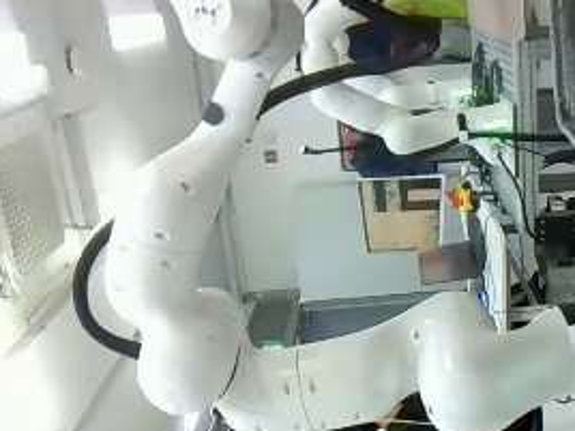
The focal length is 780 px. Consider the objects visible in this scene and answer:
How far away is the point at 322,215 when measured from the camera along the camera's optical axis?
463.6 cm

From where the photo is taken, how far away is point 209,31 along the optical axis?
83.4 cm

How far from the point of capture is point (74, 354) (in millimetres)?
3151

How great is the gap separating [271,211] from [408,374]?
13.749ft

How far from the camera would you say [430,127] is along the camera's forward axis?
6.962ft

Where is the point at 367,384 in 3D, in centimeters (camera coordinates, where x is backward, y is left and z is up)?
(-84.3, -8.8, -18.8)

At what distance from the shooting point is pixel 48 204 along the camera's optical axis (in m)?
3.09

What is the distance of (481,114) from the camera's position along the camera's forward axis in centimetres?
220.7

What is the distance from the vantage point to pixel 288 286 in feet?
16.63

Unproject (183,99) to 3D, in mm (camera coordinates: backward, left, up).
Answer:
(-4991, 683, 753)

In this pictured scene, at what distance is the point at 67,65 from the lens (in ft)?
11.10

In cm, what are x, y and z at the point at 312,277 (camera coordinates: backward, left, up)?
(-469.5, -14.7, -37.5)

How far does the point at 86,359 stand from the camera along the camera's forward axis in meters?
3.24

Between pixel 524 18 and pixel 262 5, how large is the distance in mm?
1412
